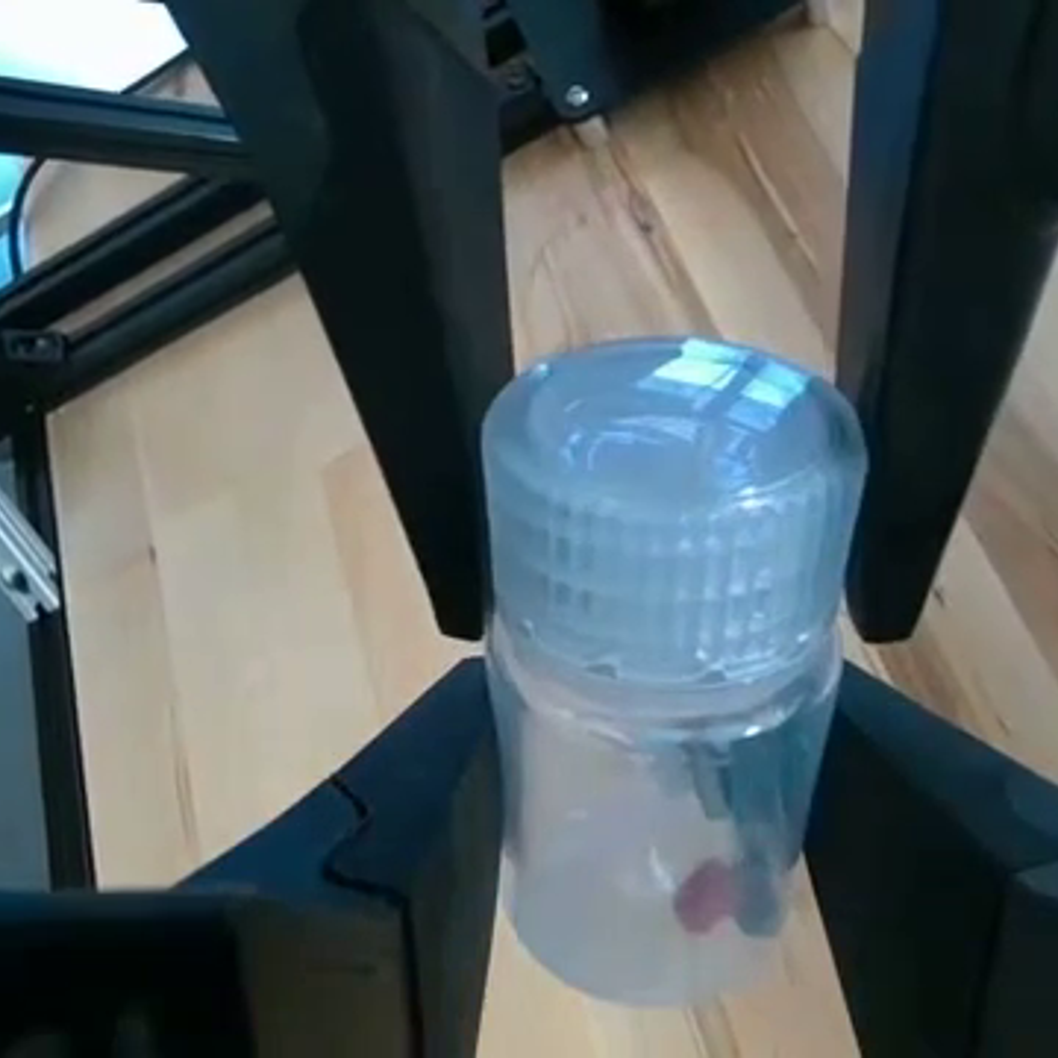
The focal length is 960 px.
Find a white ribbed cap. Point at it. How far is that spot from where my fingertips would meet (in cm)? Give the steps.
Where the fingertips would meet: at (652, 693), depth: about 10.9 cm
White ribbed cap: at (674, 454), depth: about 7.8 cm
Ahead = object depth - fingertip depth = 7.8 - 10.9 = -3.1 cm
Right of the fingertips: about -0.1 cm
Down from the fingertips: about -2.5 cm
Distance = sqrt(ahead^2 + right^2 + down^2) = sqrt((-3.1)^2 + (-0.1)^2 + (-2.5)^2) = 4.0 cm
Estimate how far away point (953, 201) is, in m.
0.07
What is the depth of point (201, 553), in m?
0.42
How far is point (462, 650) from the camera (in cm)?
35.8
